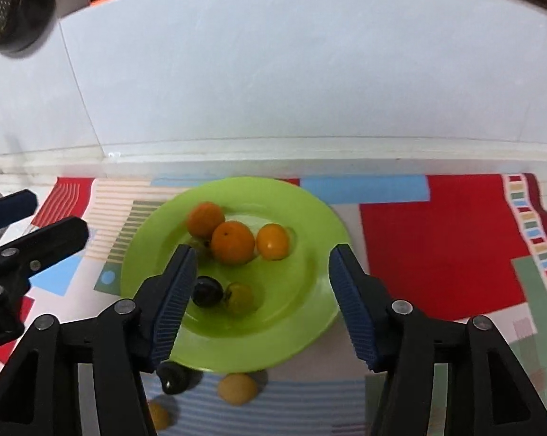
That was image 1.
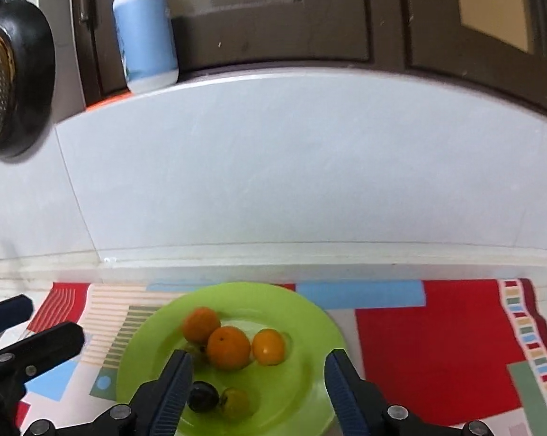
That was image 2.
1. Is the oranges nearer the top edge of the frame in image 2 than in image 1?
No.
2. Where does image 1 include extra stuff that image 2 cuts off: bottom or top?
Bottom.
